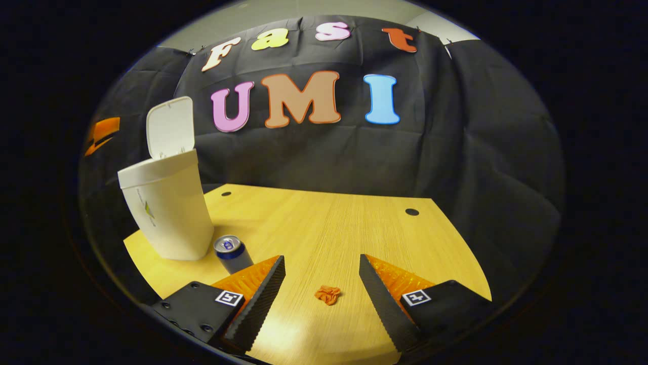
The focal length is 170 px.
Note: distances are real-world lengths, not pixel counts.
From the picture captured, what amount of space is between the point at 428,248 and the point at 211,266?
1.767ft

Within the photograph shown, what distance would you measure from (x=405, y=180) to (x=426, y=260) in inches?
22.43

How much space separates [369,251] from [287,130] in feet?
2.243

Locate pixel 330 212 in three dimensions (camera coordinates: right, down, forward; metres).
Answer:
(0.037, 0.053, 0.582)

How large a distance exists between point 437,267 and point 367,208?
36.4cm

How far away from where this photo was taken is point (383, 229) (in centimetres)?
45.9

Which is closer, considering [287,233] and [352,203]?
[287,233]

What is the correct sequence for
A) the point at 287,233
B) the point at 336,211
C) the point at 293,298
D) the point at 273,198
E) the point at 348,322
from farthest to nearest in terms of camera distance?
1. the point at 273,198
2. the point at 336,211
3. the point at 287,233
4. the point at 293,298
5. the point at 348,322

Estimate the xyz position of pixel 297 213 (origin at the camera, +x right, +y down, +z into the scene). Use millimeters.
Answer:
(-76, 59, 571)

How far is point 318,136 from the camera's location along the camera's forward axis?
734mm

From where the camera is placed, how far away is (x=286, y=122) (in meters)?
0.704

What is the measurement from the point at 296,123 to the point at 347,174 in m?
0.369

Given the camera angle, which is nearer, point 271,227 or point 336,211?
point 271,227

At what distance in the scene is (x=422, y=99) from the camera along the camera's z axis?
1.917ft

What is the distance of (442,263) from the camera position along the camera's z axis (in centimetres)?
28.0

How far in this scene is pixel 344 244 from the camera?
40.1 centimetres

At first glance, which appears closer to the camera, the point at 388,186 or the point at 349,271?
the point at 349,271

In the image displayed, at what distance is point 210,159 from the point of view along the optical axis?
2.576 feet

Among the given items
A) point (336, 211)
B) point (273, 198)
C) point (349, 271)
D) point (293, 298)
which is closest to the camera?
point (293, 298)

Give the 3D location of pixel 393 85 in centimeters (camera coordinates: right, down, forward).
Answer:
(36.4, -63.7, 58.7)

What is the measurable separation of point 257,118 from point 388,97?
2.139 ft

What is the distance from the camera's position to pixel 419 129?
655mm

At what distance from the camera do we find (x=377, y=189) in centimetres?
81.1
